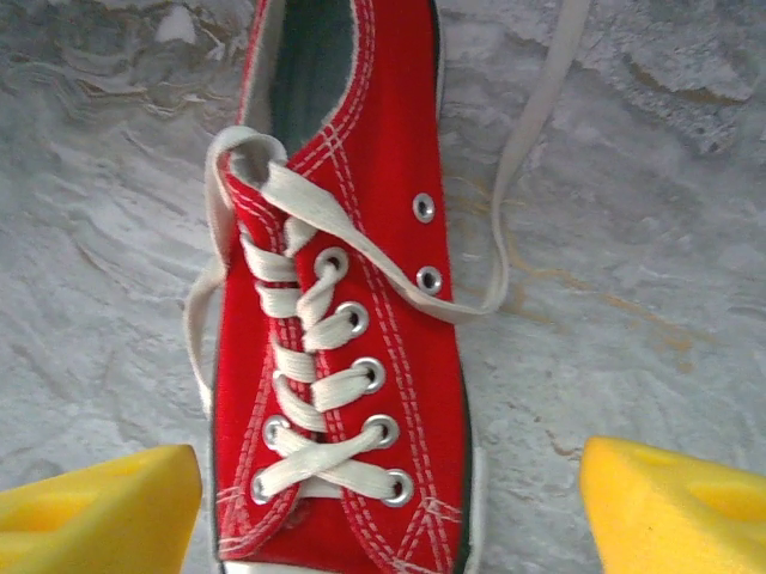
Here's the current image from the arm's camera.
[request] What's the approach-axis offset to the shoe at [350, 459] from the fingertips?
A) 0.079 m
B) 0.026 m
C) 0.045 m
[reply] B)
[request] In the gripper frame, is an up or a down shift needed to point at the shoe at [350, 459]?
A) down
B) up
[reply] A)
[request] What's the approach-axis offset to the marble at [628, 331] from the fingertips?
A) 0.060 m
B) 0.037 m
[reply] A)
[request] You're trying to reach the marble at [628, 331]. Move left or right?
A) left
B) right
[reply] B)
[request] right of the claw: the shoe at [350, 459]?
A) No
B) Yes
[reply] A)
